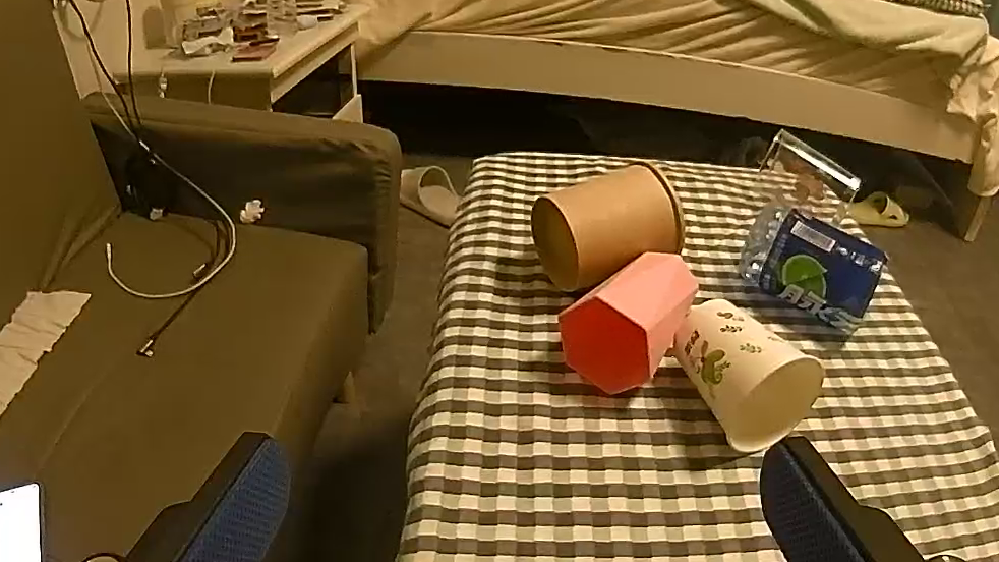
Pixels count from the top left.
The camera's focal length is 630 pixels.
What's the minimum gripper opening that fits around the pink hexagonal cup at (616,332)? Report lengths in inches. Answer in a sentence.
To fit around the pink hexagonal cup at (616,332), the fingers should spread 2.3 in.
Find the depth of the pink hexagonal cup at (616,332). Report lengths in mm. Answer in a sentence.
Relative to the camera, the pink hexagonal cup at (616,332) sits at a depth of 368 mm.
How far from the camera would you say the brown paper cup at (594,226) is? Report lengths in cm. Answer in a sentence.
Seen from the camera, the brown paper cup at (594,226) lies at a depth of 43.2 cm.
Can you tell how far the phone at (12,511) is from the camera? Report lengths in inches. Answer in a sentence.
The phone at (12,511) lies at roughly 17.4 in from the camera.
